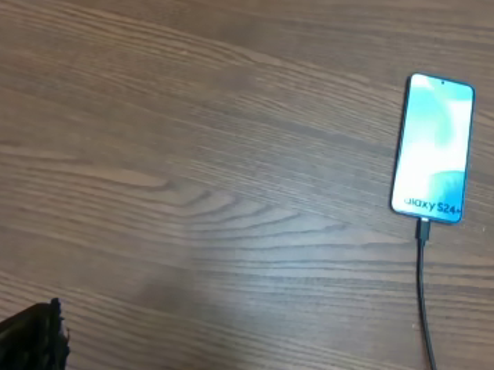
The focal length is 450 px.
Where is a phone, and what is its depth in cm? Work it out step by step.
Pixel: (437, 112)
Endpoints: (425, 218), (444, 79)
Size in pixels = sqrt((444 - 425)^2 + (218 - 79)^2) = 140 px
Real size ≈ 15.6 cm
Depth = focal length * real size / size in pixels = 450 * 15.6 / 140 = 50.1 cm
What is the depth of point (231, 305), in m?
0.429
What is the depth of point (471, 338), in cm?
44.5
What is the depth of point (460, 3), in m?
0.532
